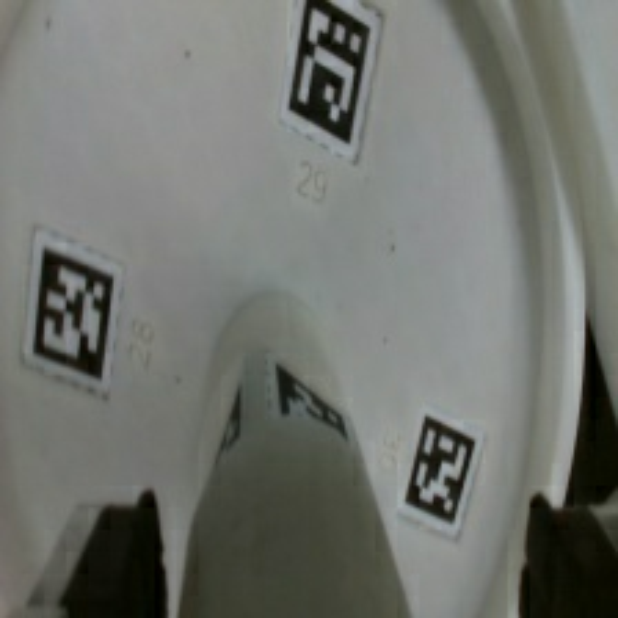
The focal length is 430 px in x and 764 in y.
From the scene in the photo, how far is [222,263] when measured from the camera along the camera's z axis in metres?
0.140

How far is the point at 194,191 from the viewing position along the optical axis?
135 mm

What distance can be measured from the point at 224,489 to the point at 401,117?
0.089m

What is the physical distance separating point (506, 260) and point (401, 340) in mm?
40

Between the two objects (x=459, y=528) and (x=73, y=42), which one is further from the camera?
(x=459, y=528)

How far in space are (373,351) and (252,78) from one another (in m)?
0.065

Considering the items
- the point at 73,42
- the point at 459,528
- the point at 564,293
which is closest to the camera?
the point at 73,42

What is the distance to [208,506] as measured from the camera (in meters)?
0.086

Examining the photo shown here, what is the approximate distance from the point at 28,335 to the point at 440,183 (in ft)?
0.437

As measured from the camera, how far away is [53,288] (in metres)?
0.134

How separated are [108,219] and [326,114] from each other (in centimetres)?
6.9

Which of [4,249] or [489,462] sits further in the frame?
[489,462]

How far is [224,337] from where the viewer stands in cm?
14.3

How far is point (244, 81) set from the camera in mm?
132

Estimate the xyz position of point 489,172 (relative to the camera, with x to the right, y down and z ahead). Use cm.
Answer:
(5.9, -2.5, 14.6)

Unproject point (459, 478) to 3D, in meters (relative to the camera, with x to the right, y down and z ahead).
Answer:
(0.055, 0.037, 0.165)

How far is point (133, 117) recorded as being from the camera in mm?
129

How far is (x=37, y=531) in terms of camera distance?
145mm

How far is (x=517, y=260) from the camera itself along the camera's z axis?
0.501 feet

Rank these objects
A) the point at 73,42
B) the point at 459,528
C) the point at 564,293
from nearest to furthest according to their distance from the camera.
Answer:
the point at 73,42, the point at 564,293, the point at 459,528

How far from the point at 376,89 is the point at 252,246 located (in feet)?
0.158

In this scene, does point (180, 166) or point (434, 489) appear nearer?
point (180, 166)

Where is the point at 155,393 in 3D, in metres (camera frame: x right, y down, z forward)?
(-0.052, 0.017, 0.144)
